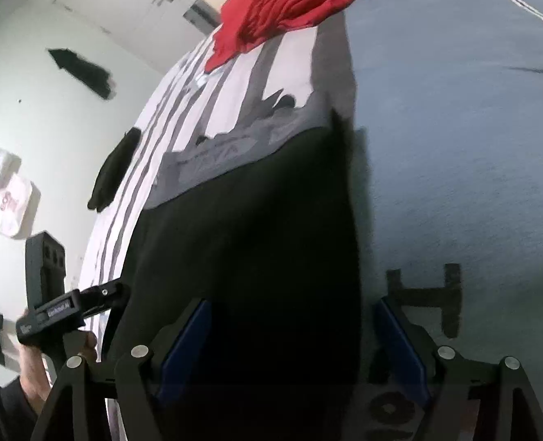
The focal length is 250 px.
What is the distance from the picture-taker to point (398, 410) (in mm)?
72

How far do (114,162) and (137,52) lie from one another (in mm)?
2201

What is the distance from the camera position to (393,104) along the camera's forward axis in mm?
138

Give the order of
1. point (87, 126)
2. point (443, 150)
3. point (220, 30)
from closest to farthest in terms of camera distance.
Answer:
point (443, 150), point (220, 30), point (87, 126)

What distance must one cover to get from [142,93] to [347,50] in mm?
2546

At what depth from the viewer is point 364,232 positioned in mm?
118

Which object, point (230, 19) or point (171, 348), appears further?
point (230, 19)

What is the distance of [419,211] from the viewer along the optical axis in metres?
0.104

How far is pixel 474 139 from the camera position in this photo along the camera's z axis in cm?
9.5

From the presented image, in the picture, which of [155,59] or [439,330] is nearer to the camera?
[439,330]

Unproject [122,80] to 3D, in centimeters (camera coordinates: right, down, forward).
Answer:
(-146.4, -136.3, 186.0)

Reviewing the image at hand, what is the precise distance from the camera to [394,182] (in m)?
0.119

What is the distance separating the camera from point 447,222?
9.3cm

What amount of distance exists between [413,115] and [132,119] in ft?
8.200

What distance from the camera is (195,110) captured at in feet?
1.286

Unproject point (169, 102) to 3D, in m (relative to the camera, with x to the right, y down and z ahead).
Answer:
(-0.278, -0.319, 0.588)

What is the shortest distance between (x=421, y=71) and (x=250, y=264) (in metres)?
0.172
